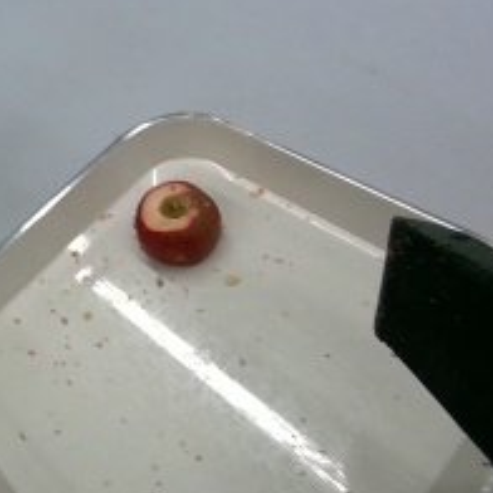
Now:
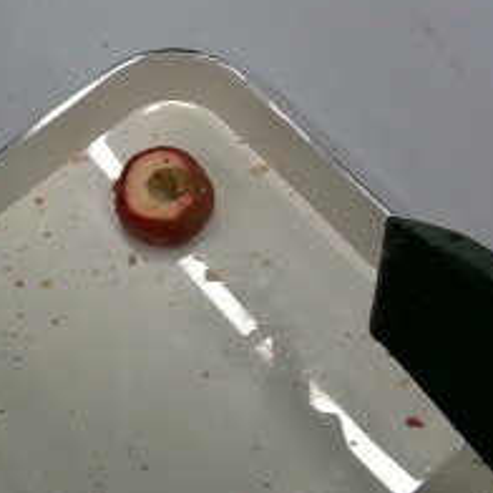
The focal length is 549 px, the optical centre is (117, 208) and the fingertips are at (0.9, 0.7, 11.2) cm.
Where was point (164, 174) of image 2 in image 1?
[173, 201]
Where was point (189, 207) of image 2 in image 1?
[197, 218]
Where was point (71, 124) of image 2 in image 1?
[92, 189]
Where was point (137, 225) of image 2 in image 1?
[157, 247]
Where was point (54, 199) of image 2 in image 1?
[87, 250]
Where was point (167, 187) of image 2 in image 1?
[176, 209]
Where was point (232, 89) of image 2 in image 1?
[220, 135]
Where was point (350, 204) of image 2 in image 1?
[346, 199]
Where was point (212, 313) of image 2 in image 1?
[238, 310]
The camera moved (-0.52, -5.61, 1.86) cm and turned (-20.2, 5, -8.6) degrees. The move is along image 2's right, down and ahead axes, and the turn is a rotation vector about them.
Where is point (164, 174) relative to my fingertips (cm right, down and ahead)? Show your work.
Match in image 1: (173, 201)
Lens distortion: small
Corrected for the turn = (173, 201) rotated by (20.2, -5, 8.6) degrees = (142, 5)
Shift in y = 5 − 174 = -169 px
Pixels from centre = 5 − 208 = -203 px
Depth = (focal length × move down − pixels from centre × move ahead) / shift = (549 × (-5.61) − (-203) × 1.86) / (-169) = (-3079.89 − (-377.58)) / (-169) = -2702.31 / (-169) = 16.0 cm
Right of the camera = (x − centre x) × depth / focal length = (164 − 117) × 16.0 / 549 = 1.4 cm
Down from the camera = (y − centre y) × depth / focal length = (174 − 208) × 16.0 / 549 = -1.0 cm
From the fingertips = (right, down, depth) − fingertips = (1.4, -1.0, 16.0) − (0.9, 0.7, 11.2) = (0.5, -1.7, 4.8) cm
Between the fingers? no
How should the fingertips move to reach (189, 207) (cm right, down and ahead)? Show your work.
Match in image 1: (197, 218)
Lens distortion: small
Corrected for the turn = (197, 218) rotated by (20.2, -5, 8.6) degrees = (164, 28)
Shift in y = 28 − 207 = -179 px
Pixels from centre = 28 − 208 = -180 px
Depth = (focal length × move down − pixels from centre × move ahead) / shift = (549 × (-5.61) − (-180) × 1.86) / (-179) = (-3079.89 − (-334.8)) / (-179) = -2745.09 / (-179) = 15.3 cm
Right of the camera = (x − centre x) × depth / focal length = (189 − 117) × 15.3 / 549 = 2.0 cm
Down from the camera = (y − centre y) × depth / focal length = (207 − 208) × 15.3 / 549 = 0.0 cm
From the fingertips = (right, down, depth) − fingertips = (2.0, 0.0, 15.3) − (0.9, 0.7, 11.2) = (1.1, -0.7, 4.1) cm
Between the fingers? no
